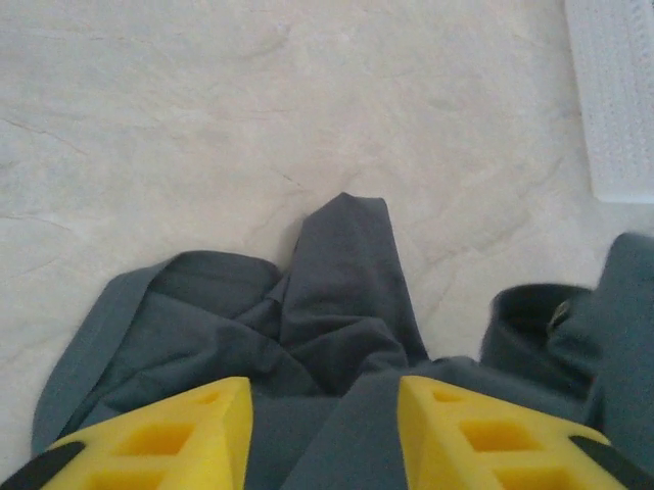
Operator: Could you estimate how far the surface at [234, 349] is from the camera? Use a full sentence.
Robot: The z-distance from the camera to the surface at [234, 349] is 28.4 cm.
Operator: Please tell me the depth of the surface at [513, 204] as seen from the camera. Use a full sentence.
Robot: Relative to the camera, the surface at [513, 204] sits at a depth of 43.2 cm.
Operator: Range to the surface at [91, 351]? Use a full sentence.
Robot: The distance from the camera to the surface at [91, 351] is 25.6 cm.
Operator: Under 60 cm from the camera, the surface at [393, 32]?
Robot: yes
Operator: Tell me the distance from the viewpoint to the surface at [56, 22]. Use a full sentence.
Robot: Along the camera's viewing axis, the surface at [56, 22] is 27.9 cm out.
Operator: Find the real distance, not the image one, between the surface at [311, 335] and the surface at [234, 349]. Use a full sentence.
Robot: Going straight from the surface at [311, 335] to the surface at [234, 349] covers 5.6 cm.
